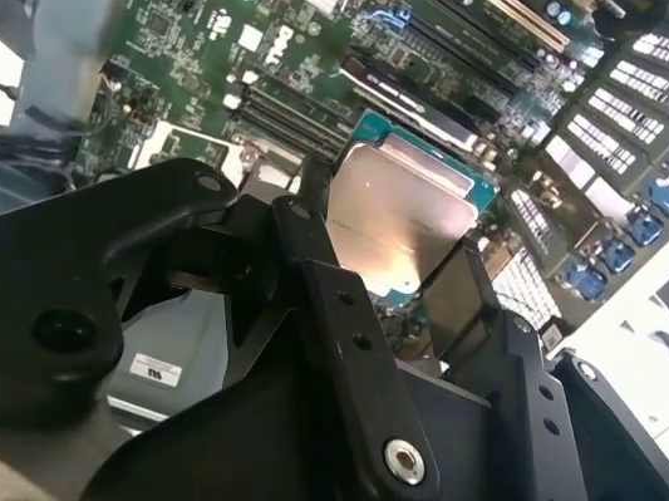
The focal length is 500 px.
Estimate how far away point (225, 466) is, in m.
0.060
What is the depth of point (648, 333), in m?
0.481
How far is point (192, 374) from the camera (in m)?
0.329
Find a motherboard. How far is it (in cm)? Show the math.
Position in the image: (260, 42)
Opposite edges: (111, 59), (598, 59)
Span in pixels = 598 - 111 = 487 px
Actual span ≈ 32.2 cm
Depth = focal length × actual span / span in pixels = 500 × 32.2 / 487 = 33.1 cm
